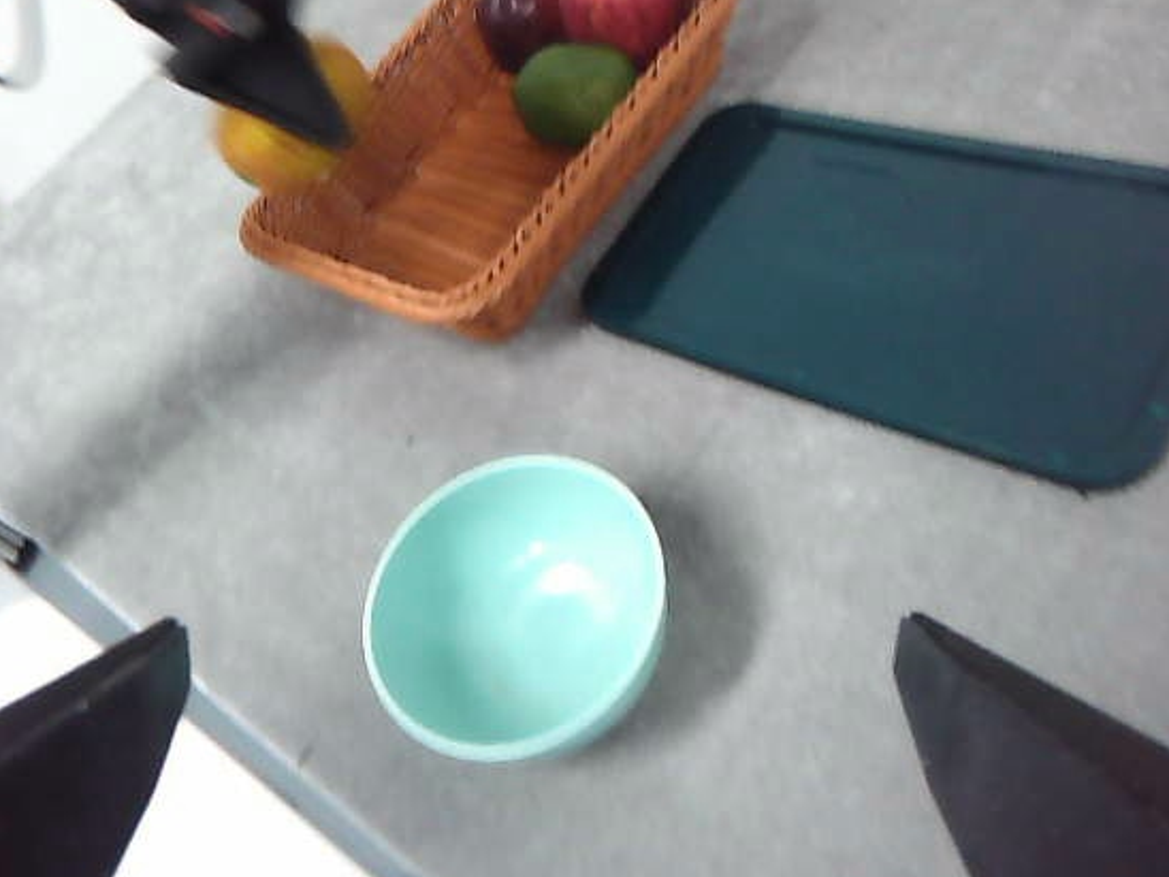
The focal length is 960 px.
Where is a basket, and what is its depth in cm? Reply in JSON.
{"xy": [442, 205], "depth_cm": 57.2}
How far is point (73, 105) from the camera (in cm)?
142.8
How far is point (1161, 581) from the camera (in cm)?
33.8
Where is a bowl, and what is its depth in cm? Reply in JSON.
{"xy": [515, 590], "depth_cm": 42.3}
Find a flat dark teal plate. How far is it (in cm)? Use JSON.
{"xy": [909, 269], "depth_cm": 44.0}
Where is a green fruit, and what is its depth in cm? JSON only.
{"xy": [572, 86], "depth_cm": 51.1}
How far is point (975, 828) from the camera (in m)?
0.104
